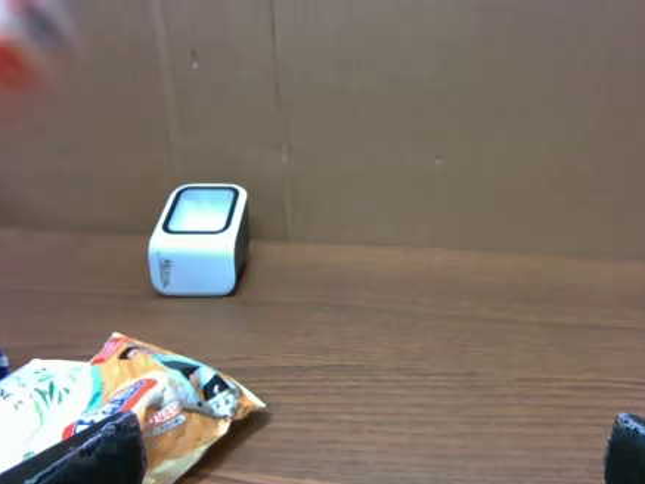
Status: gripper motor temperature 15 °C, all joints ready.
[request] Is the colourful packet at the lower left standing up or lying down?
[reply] Lying down
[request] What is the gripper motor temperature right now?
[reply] 15 °C
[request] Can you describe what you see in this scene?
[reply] A brown wood-grain surface runs up to a plain tan backdrop that looks like cardboard. A white, rounded cube-like object with a dark-edged square on top sits toward the back, and colourful packaging lies at the lower left. Dark gripper parts show at the bottom edges, and something red and white is blurred in the top left corner.
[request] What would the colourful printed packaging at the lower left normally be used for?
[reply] Packaging like that is normally used to hold and protect a product, such as a snack.
[request] Would you say the point at pixel column 201, row 239 is left or right of the gripper?
[reply] Left
